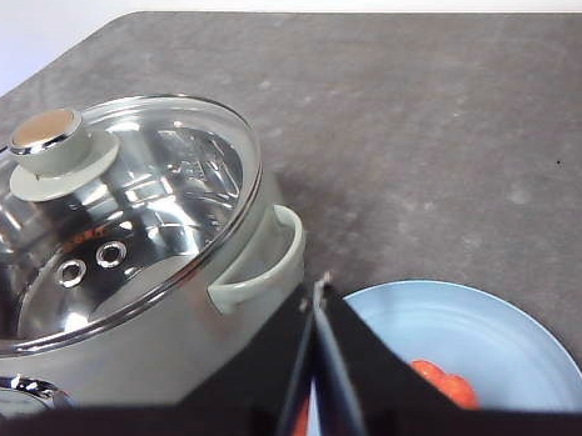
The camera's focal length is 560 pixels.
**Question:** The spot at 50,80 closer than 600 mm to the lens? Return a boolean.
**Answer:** false

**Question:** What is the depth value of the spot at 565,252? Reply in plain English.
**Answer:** That's 420 mm.

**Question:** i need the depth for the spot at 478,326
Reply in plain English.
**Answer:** Roughly 384 mm from the viewpoint.

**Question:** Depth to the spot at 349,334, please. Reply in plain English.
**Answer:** It's about 103 mm away.

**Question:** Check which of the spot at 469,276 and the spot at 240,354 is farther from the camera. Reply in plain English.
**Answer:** That would be the spot at 469,276.

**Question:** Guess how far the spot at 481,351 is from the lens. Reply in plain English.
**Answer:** Roughly 377 mm.

